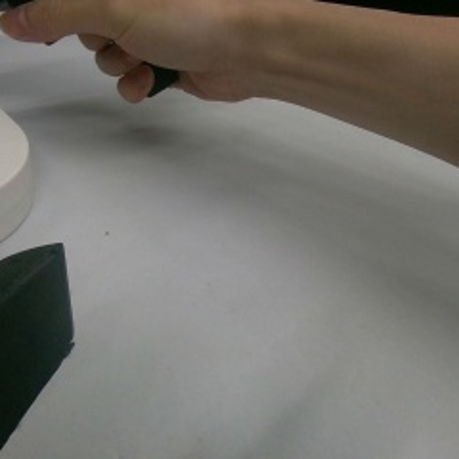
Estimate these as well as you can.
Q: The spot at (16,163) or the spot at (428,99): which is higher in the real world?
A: spot at (428,99)
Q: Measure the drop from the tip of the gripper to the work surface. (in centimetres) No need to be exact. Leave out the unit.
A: 8
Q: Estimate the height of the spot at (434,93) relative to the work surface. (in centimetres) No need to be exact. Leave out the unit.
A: 10
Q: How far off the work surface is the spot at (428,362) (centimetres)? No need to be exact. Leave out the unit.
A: 0
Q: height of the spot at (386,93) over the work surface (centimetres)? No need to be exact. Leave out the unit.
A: 9
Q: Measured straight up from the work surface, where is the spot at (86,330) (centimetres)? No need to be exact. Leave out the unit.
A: 0
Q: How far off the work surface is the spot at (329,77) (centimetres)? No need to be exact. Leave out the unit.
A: 8
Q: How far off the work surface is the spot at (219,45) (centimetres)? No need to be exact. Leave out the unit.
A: 8
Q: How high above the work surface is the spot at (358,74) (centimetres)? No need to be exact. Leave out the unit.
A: 9
